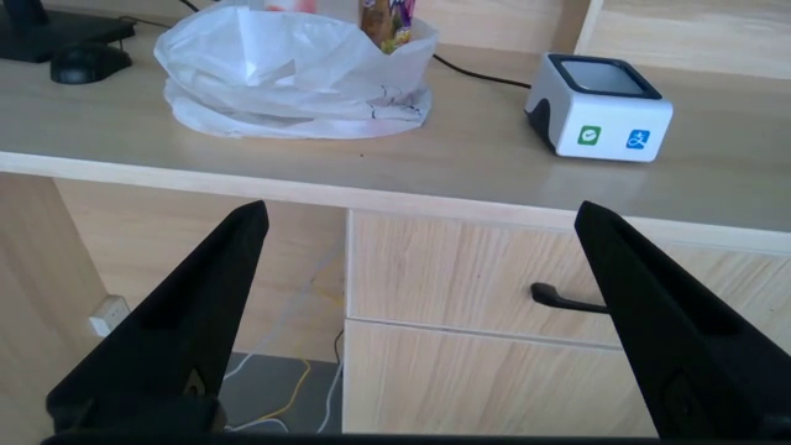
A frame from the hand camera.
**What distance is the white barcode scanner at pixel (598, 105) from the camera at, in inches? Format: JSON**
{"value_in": 13.6}

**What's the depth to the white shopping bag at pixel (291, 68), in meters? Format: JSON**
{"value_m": 0.270}

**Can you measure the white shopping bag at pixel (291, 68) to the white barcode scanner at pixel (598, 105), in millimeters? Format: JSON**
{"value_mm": 256}

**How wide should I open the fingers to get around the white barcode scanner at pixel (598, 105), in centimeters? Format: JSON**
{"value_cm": 13.2}

